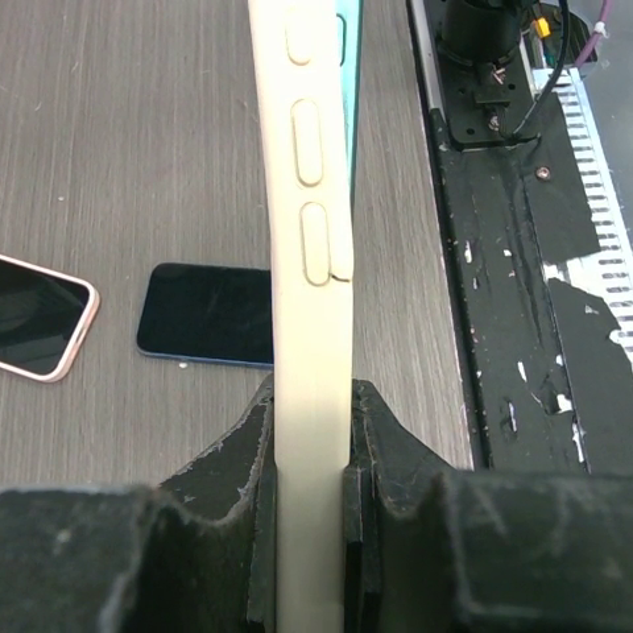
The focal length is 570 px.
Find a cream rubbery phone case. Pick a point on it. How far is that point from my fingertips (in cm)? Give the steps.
Where the fingertips would meet: at (319, 388), depth ≈ 14.9 cm
Cream rubbery phone case: at (296, 36), depth ≈ 7.9 cm
Forward = object depth - fingertip depth = 7.9 - 14.9 = -7.0 cm
Right of the fingertips ≈ -0.2 cm
Down from the fingertips ≈ -5.7 cm
Distance = √(forward² + right² + down²) = √((-7.0)² + (-0.2)² + (-5.7)²) = 9.0 cm
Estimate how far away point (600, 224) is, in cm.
42.4
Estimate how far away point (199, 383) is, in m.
0.393
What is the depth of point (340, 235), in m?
0.083
